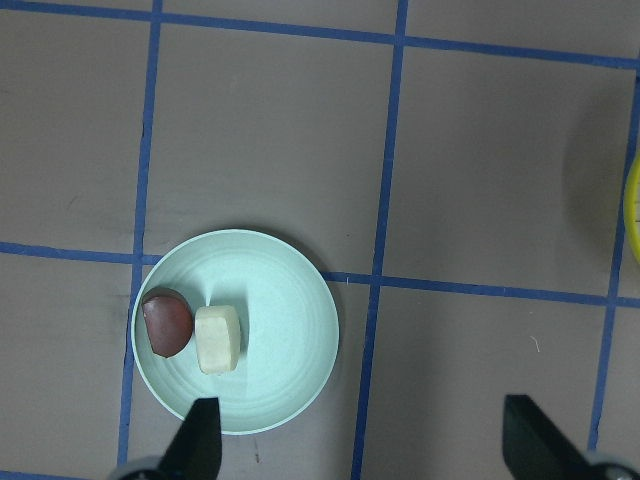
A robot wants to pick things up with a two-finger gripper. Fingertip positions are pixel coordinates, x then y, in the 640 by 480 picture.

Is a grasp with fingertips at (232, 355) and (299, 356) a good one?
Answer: No

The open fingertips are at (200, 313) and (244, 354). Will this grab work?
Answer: No

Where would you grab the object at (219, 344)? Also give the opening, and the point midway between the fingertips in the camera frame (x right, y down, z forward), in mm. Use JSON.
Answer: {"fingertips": [[192, 334], [252, 334]], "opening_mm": 59, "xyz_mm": [-100, 94, 456]}

